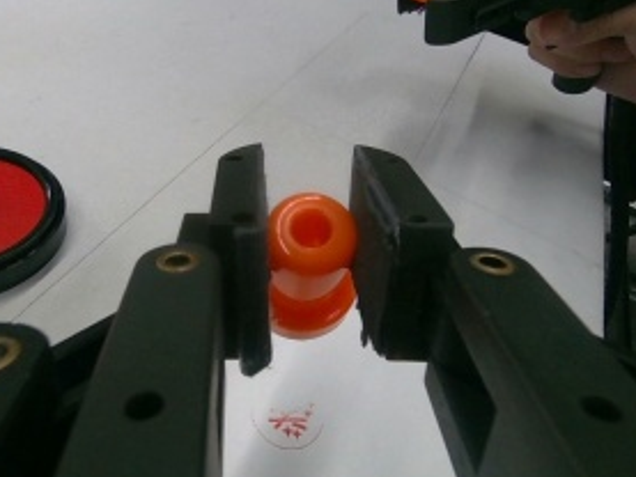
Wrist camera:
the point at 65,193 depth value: 201 mm.
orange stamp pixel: 311,264
